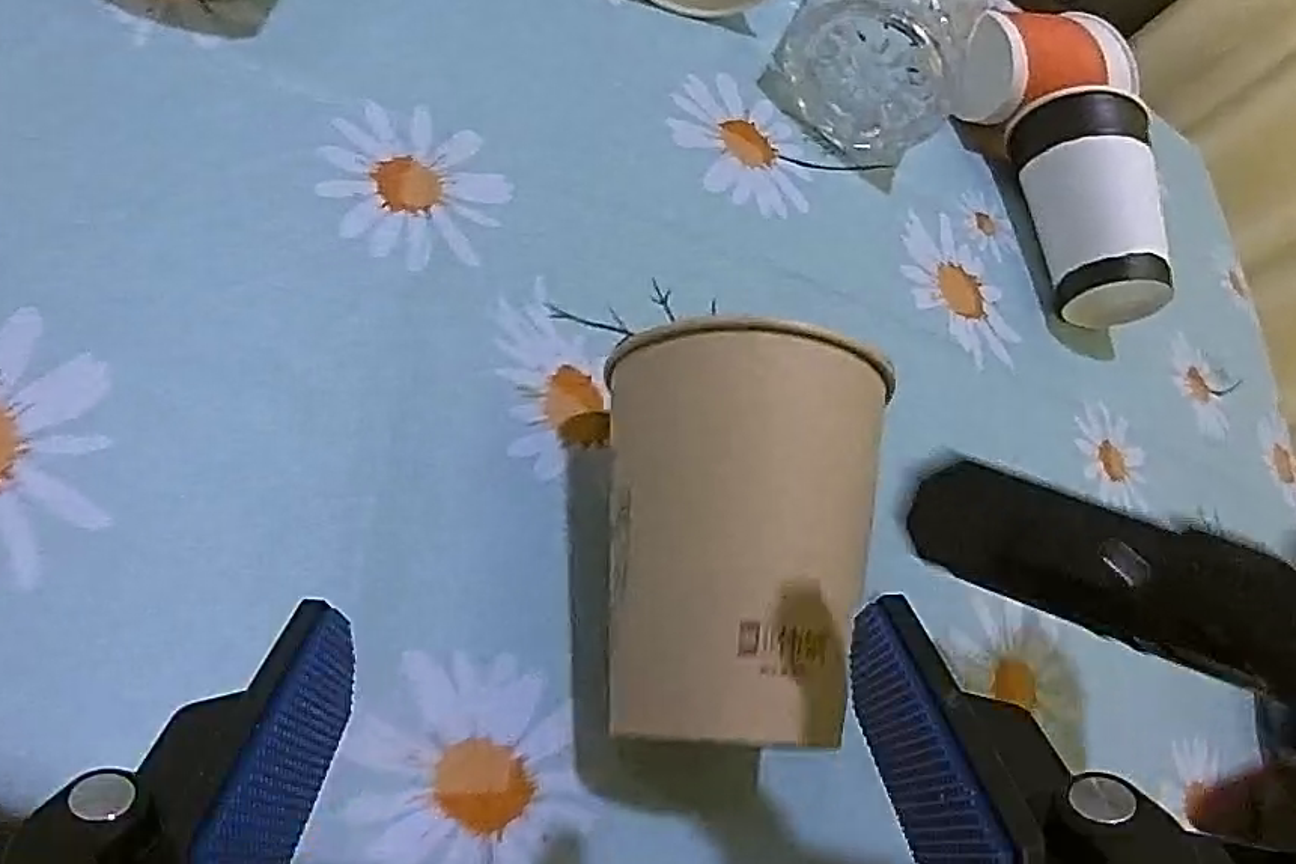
### Placing a thin print of this photo face up on a lightbox and looking down, which side would the orange-banded cup at x=1049, y=60 appear on: right or left?
right

### After releasing the plain brown paper cup at x=744, y=535, which way in the camera image should the wrist move to get to the orange-banded cup at x=1049, y=60, right or left?
right

### A person stands across from the camera looking straight at it. To that person, is the black-banded cup at x=1095, y=203 on the left or right side of the plain brown paper cup at x=744, y=535?
left

### Would a depth camera at this viewpoint give the plain brown paper cup at x=744, y=535 a lesser depth reading than the orange-banded cup at x=1049, y=60?
yes

